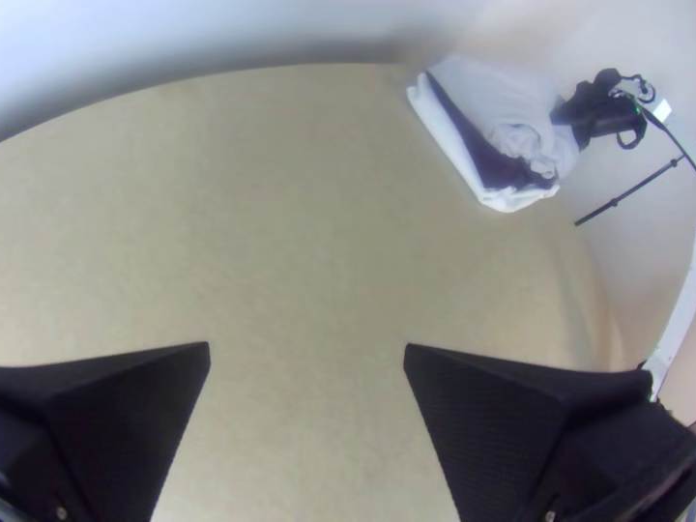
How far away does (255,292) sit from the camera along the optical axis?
23.8cm

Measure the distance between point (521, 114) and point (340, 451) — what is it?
48.0 cm

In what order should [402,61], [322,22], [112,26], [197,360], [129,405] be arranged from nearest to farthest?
[129,405] → [197,360] → [112,26] → [322,22] → [402,61]

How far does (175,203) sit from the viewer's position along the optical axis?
0.766ft

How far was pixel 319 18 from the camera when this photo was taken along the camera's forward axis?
0.519 meters

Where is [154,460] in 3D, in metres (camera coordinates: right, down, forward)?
(-0.048, 0.051, 0.063)

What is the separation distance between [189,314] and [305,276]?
95 mm

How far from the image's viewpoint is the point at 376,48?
70.2 cm

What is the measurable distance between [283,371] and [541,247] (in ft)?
1.436

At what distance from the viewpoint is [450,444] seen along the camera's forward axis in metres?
0.076

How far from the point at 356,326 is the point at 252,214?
0.124 m

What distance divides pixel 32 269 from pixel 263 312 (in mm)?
183

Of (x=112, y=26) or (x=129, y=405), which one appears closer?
(x=129, y=405)

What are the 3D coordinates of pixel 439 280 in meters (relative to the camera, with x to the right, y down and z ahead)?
(0.092, 0.019, 0.326)

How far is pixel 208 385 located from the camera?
0.646 feet

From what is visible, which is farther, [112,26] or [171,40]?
[171,40]

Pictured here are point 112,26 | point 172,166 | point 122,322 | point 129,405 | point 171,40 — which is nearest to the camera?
point 129,405

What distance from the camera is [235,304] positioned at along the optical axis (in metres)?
0.227

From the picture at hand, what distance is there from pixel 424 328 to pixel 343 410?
0.357 feet

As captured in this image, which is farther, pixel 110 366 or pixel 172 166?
pixel 172 166

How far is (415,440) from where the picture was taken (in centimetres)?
24.9

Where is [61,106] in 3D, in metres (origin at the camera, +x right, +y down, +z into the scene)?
(-0.440, -0.253, 0.336)

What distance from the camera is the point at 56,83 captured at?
29.5 cm
